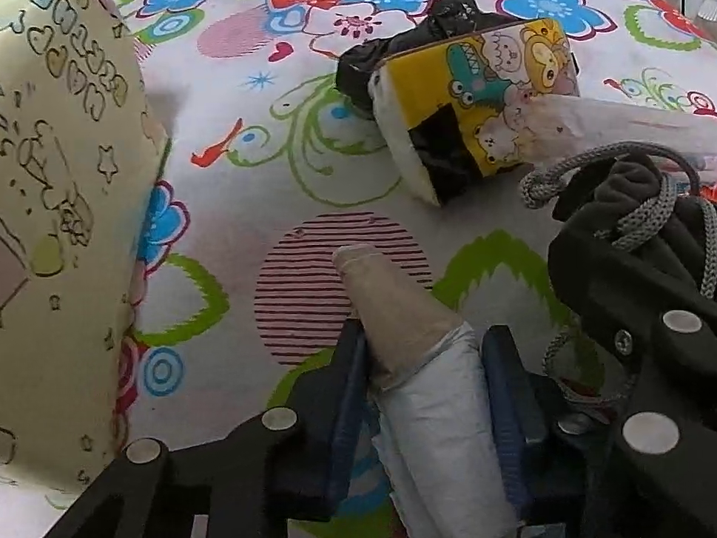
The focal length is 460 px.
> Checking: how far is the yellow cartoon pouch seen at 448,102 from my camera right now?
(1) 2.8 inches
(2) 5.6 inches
(2)
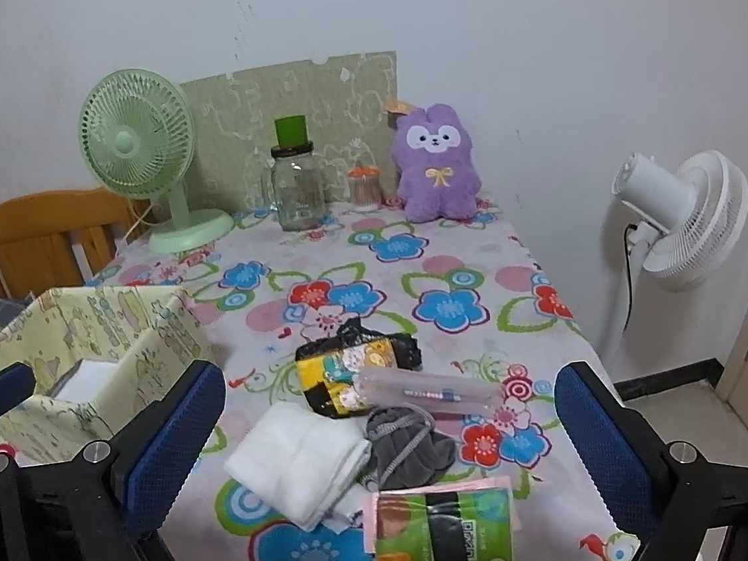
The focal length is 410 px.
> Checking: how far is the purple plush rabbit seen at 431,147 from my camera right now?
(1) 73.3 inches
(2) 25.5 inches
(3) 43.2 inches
(2)
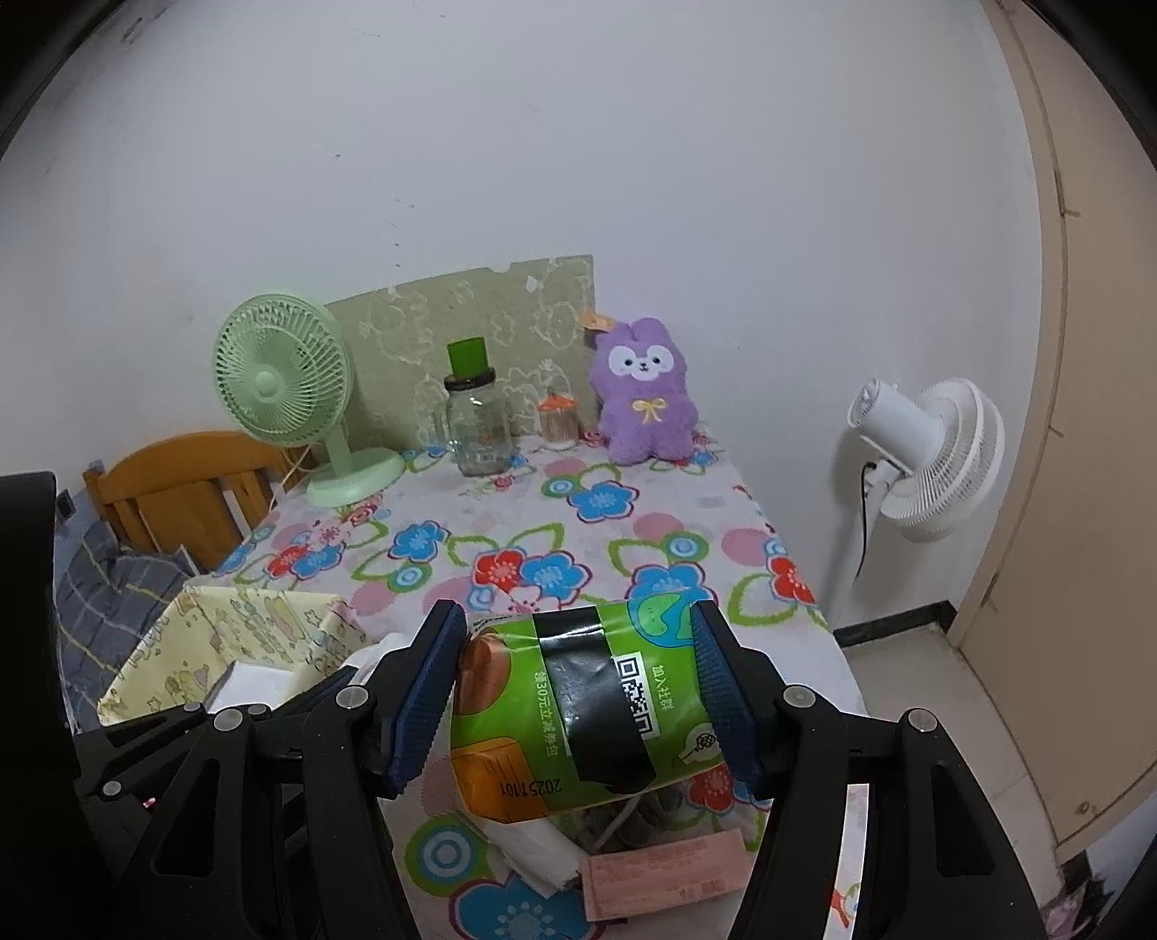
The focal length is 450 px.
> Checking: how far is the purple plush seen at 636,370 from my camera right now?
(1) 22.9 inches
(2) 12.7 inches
(1)
